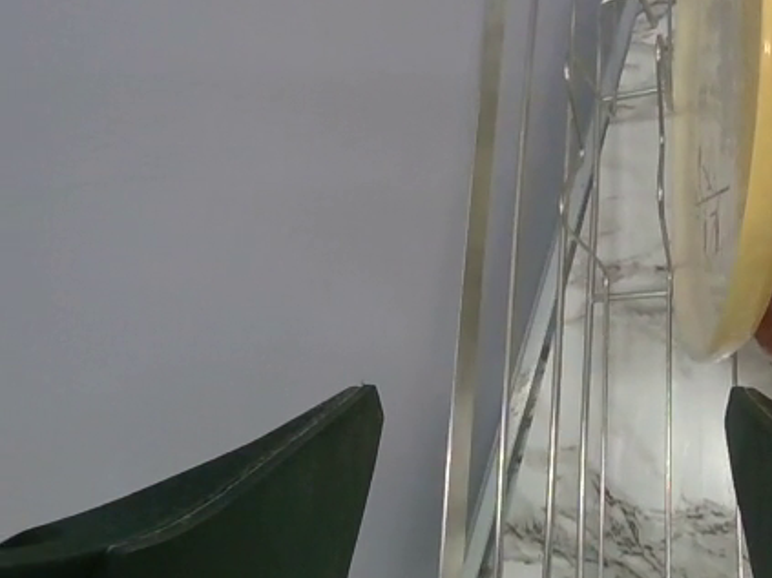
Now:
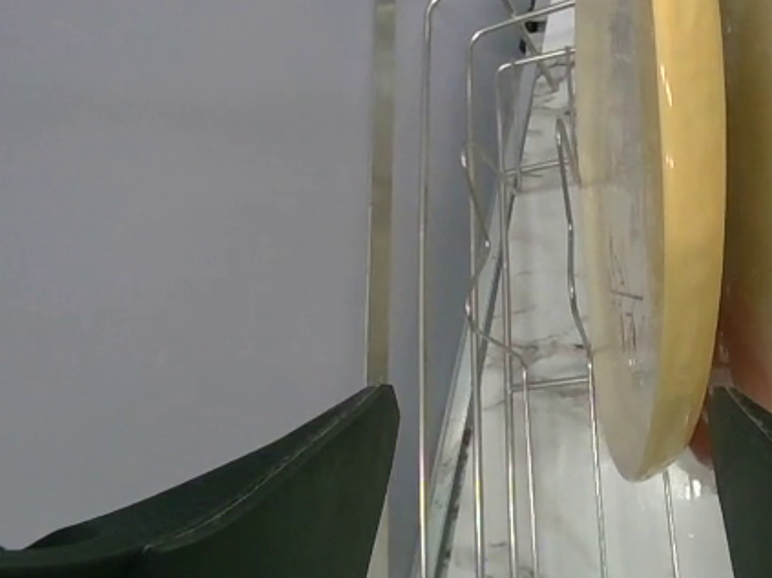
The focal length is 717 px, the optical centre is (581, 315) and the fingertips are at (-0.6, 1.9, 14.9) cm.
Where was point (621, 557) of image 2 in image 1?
[685, 466]
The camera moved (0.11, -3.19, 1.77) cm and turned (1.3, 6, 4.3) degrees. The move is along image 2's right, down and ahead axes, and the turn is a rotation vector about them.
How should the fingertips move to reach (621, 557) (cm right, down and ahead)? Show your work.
In image 1: (685, 466)
Lens distortion: small
Corrected for the turn = (685, 466) rotated by (-1.3, -6, -4.3) degrees = (621, 476)
Parallax in y = 476 - 557 = -81 px
Pixels from centre = 476 - 315 = 161 px
Depth = (focal length * move down - pixels from centre * move ahead) / parallax = (717 * (-3.19) - 161 * 1.77) / (-81) = (-2287.23 - 284.97) / (-81) = -2572.2 / (-81) = 31.8 cm
Right of the camera = (x - centre x) * depth / focal length = (621 - 581) * 31.8 / 717 = 1.8 cm
Down from the camera = (y - centre y) * depth / focal length = (557 - 315) * 31.8 / 717 = 10.7 cm
From the fingertips = (right, down, depth) - fingertips = (1.8, 10.7, 31.8) - (-0.6, 1.9, 14.9) = (2.4, 8.8, 16.9) cm
Would closing now pinch that exact spot? no
